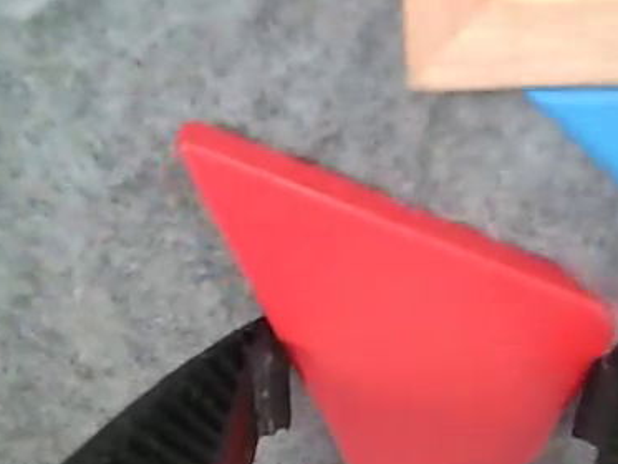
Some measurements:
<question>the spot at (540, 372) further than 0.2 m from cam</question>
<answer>nope</answer>
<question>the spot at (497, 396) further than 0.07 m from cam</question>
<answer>yep</answer>
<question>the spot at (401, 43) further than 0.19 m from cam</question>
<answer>nope</answer>
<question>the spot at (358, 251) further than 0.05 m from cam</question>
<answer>yep</answer>
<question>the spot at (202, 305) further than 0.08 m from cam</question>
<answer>yep</answer>
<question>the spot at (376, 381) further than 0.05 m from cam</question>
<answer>yep</answer>
